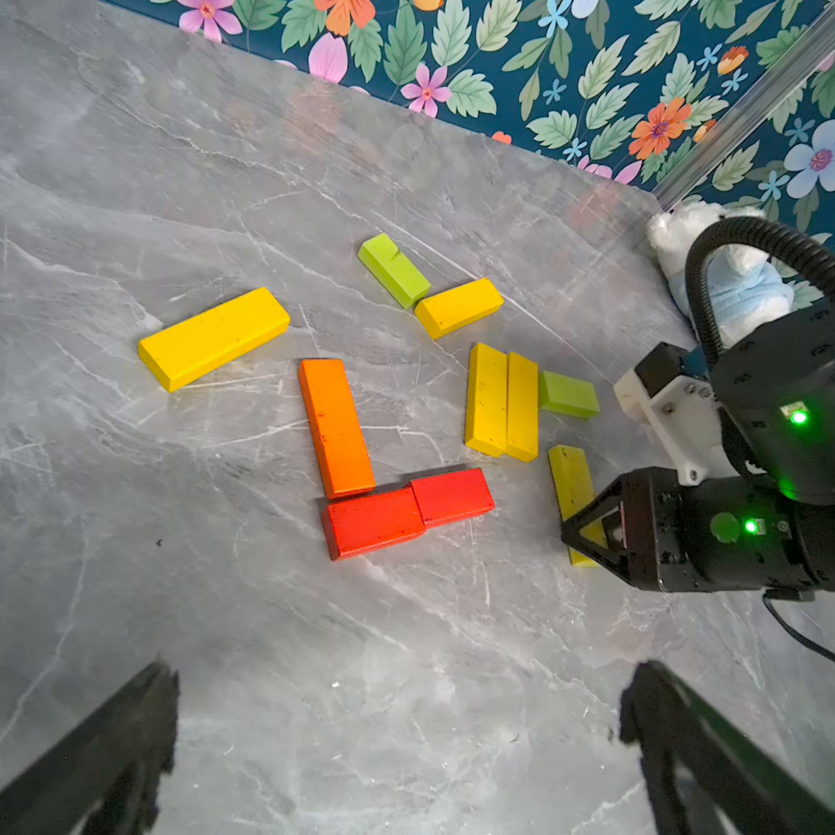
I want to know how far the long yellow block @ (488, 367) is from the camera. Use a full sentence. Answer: As far as I can tell, the long yellow block @ (488, 367) is 390 millimetres from the camera.
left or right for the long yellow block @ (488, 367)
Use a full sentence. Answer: To center on the long yellow block @ (488, 367), the arm must translate right.
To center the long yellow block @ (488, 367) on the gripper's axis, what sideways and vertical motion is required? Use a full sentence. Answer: Aligning the claw with the long yellow block @ (488, 367) in the gripper's frame takes 63 millimetres right and 51 millimetres down.
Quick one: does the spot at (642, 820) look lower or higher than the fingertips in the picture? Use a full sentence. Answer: In the picture, the spot at (642, 820) appears lower than the fingertips.
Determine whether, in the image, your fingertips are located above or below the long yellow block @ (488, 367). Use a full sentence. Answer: The fingertips appear below the long yellow block @ (488, 367) in the image.
